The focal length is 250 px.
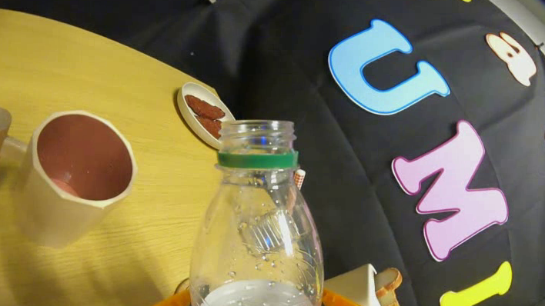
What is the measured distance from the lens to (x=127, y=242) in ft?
0.809

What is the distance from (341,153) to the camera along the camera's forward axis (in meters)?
0.666

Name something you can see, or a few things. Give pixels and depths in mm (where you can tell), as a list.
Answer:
- clear plastic bottle [256,264]
- cream mug [73,175]: 191 mm
- small white dish [203,114]: 598 mm

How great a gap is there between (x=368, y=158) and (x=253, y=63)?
507 millimetres

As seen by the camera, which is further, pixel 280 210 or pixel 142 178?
pixel 142 178

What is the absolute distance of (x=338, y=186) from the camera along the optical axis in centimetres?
65.9

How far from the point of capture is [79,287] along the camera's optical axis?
154 mm

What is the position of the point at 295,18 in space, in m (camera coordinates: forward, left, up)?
(0.767, -0.083, 0.546)

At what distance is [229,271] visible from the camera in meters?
0.087

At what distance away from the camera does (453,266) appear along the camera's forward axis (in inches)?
20.70

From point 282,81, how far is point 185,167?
456 mm

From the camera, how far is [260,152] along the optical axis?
0.094 meters

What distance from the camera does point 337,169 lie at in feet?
2.178

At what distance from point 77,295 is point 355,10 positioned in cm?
102.3

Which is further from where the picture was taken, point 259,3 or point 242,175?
point 259,3

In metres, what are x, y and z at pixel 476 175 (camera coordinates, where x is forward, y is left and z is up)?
(0.542, -0.582, -0.043)

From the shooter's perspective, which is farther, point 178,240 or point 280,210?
point 178,240

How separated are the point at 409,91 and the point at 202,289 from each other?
0.732 metres
